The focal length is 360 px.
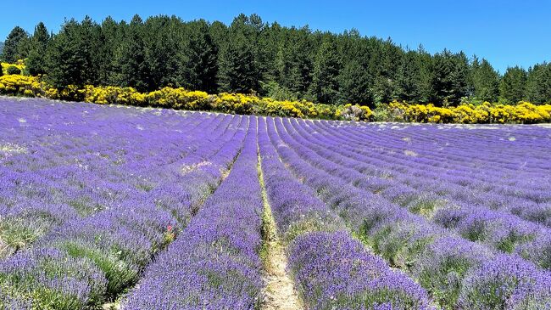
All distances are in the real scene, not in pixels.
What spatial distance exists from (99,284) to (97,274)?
0.30 feet

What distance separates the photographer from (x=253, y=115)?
52.4m

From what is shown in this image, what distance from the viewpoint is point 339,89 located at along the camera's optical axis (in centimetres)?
6431

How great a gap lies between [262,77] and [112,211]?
2700 inches

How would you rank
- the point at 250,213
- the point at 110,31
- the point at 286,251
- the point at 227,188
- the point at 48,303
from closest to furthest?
the point at 48,303, the point at 286,251, the point at 250,213, the point at 227,188, the point at 110,31

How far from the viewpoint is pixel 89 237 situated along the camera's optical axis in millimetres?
4160

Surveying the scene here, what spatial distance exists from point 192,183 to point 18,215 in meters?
4.75

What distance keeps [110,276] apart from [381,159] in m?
15.0

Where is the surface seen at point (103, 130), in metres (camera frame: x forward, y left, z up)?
(22.61, 10.93, 1.57)

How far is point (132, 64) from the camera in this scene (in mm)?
57625

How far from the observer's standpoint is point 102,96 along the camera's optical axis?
50188 mm

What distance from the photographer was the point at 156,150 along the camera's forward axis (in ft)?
51.5

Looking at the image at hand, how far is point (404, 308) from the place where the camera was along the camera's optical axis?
9.61ft

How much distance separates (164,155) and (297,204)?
905cm

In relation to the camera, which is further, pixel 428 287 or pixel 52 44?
pixel 52 44

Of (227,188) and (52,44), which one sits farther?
(52,44)

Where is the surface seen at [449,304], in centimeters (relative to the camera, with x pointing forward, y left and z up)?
(381, -187, -160)

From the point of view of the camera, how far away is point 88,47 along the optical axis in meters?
61.2

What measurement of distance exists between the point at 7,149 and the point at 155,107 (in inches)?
1671

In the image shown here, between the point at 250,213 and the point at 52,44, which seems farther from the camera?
the point at 52,44

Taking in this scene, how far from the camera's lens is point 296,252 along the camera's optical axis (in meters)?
4.88

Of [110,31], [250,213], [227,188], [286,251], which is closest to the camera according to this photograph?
[286,251]

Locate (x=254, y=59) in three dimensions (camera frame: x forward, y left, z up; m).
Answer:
(68.62, 4.01, 18.51)
